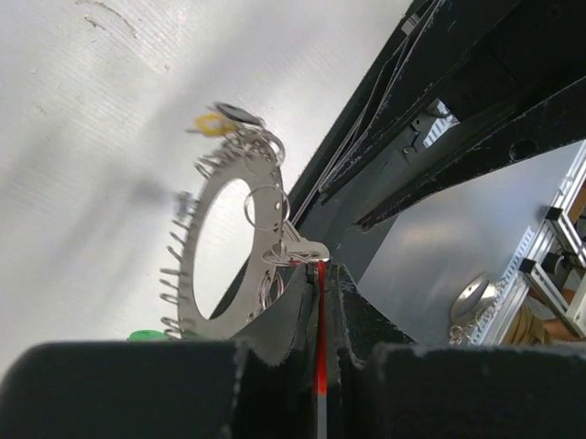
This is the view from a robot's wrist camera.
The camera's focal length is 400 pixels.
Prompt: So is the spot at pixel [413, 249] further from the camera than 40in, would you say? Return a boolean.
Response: False

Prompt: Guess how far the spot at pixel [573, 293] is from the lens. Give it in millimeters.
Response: 913mm

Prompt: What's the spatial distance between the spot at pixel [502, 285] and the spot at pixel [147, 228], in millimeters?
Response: 660mm

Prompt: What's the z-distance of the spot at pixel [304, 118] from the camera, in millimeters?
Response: 437mm

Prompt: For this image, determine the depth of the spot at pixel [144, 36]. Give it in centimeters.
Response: 34.3cm

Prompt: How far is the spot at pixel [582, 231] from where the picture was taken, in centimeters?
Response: 277.1cm

